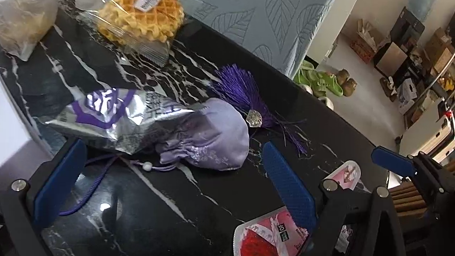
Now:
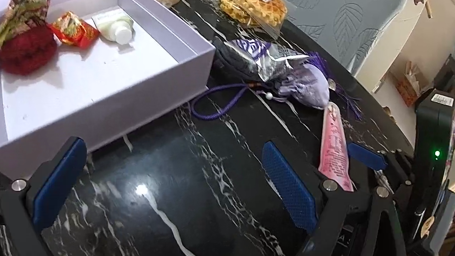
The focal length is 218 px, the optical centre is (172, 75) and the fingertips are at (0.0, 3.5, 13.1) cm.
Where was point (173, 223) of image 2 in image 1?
out of view
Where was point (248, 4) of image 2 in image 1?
[121, 21]
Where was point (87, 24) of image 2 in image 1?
out of view
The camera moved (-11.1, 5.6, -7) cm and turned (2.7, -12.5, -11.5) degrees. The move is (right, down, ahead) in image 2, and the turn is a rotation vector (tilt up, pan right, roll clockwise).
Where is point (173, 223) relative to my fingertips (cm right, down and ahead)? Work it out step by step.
In image 1: out of view, so can't triangulate
Depth by eye ≈ 14.3 cm
Right of the camera ≈ 0.1 cm
Down from the camera ≈ 11.5 cm
Offset = (right, down, depth) - fingertips = (0.1, 11.5, 14.3) - (0.0, 3.5, 13.1) = (0.1, 8.0, 1.2) cm
Between the fingers? no
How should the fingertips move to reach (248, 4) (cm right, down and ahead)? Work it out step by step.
In image 1: (121, 21)
Lens distortion: too large to triangulate
Depth by eye ≈ 31.1 cm
Right of the camera ≈ 11.9 cm
Down from the camera ≈ -11.1 cm
Offset = (right, down, depth) - fingertips = (11.9, -11.1, 31.1) - (0.0, 3.5, 13.1) = (11.9, -14.6, 18.0) cm
Between the fingers? no
